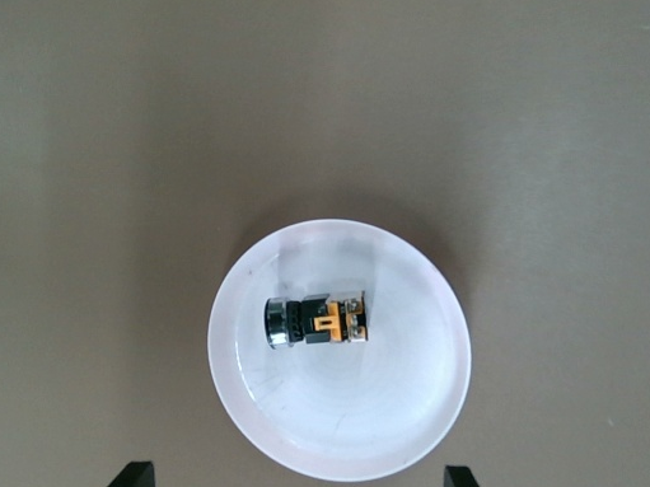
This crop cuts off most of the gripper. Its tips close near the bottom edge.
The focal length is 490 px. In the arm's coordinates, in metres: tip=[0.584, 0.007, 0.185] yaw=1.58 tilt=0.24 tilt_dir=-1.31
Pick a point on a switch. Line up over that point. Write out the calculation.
Switch: pixel (318, 323)
Where the gripper would land: (380, 337)
Gap right in the picture ≈ -0.035 m
Gap up in the picture ≈ 0.016 m
Picture right, in the arm's axes = (cos(yaw), sin(yaw)) = (cos(1.58), sin(1.58)) = (-0.009, 1.000)
Picture up, in the arm's axes = (-sin(yaw), cos(yaw)) = (-1.000, -0.009)
Move = gap right × picture right + gap up × picture up = -0.035 × (-0.009, 1.000) + 0.016 × (-1.000, -0.009) = (-0.016, -0.035) m
Target = tip + move = (0.584, 0.007) + (-0.016, -0.035) = (0.568, -0.028) m
Length of the move = √((-0.016)² + (-0.035)²) = 0.038 m
Lined up before moving (within 0.02 m)? 0.038 ≥ 0.02, so no
